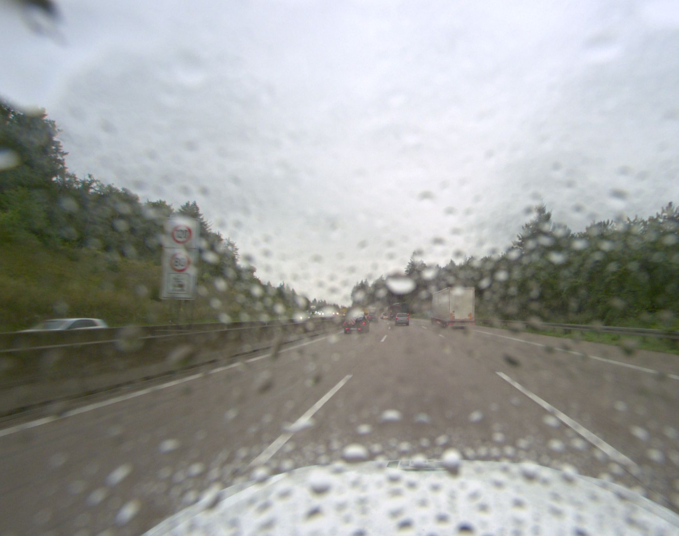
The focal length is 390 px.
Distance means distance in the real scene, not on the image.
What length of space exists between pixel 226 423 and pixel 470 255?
32.3 metres

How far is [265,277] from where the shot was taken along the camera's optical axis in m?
15.9

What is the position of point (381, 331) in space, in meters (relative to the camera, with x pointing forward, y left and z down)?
(28.46, -3.22, 4.64)

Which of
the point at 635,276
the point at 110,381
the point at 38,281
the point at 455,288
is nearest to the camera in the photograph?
the point at 110,381

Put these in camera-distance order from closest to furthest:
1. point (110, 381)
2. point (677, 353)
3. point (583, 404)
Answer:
point (583, 404)
point (110, 381)
point (677, 353)

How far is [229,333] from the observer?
15.4 m

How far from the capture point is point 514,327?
3296 centimetres

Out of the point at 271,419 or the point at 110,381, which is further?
the point at 110,381

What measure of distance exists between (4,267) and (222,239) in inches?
1452

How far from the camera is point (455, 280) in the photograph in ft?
116

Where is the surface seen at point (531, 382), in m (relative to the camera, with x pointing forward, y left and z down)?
(7.62, -4.12, 2.41)

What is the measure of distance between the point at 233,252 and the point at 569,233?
5149 centimetres

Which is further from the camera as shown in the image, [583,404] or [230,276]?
[230,276]

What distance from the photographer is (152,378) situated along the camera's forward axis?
10.6 meters

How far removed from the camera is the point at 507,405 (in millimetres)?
5767

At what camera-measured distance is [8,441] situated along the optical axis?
581cm

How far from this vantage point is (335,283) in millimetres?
29000

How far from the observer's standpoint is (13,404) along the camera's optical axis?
736cm

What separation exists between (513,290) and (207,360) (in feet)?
136

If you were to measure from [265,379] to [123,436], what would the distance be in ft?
14.5

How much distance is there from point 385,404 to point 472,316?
30.4 m

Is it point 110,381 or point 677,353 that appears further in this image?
point 677,353

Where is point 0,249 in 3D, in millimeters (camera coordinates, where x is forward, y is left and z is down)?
(46103, 32335, -1327)
